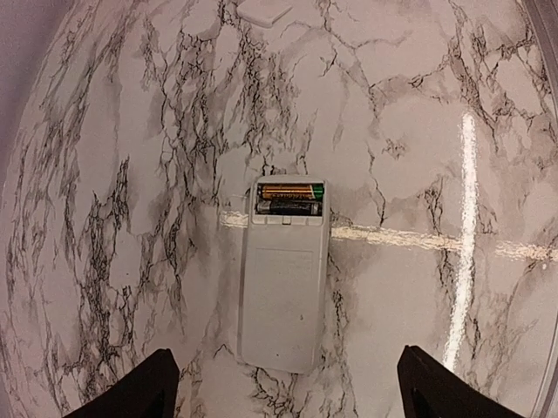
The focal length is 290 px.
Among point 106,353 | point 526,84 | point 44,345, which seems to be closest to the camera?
point 526,84

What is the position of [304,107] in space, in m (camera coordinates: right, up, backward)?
(0.016, 0.082, -0.214)

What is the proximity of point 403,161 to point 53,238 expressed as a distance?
37.0cm

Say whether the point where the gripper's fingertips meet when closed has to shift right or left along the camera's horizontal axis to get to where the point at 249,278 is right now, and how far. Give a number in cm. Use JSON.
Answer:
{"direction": "left", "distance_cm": 2.4}

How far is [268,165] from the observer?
0.215 metres

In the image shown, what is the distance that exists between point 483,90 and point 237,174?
8.15 inches

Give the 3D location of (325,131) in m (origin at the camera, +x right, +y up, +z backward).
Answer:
(0.030, 0.061, -0.208)

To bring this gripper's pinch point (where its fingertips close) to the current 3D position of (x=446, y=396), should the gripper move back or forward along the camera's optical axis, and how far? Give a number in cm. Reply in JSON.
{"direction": "back", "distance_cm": 3.4}

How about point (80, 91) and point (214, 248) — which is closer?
point (214, 248)

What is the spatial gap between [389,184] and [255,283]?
112mm

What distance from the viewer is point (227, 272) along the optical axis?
21.3cm

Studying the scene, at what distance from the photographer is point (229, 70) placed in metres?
0.237

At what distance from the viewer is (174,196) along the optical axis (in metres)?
0.233

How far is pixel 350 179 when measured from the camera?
0.199m

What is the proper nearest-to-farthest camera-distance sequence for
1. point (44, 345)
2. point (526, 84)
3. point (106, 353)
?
point (526, 84)
point (106, 353)
point (44, 345)

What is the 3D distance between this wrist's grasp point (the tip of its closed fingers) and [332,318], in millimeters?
104

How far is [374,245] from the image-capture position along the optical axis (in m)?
0.190

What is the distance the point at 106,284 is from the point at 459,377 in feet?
1.017

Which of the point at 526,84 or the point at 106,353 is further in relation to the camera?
the point at 106,353

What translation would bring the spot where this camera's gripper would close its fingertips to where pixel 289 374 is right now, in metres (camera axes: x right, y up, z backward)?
(0.003, -0.062, -0.099)

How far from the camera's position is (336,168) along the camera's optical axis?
0.203m

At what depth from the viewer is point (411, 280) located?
0.181 meters

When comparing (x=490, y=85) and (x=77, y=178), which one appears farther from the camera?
(x=77, y=178)

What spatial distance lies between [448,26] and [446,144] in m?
0.117

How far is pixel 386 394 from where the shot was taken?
0.567 ft

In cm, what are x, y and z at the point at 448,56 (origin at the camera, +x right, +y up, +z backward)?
(13.4, 12.9, -19.0)

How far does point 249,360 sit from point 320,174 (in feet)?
0.454
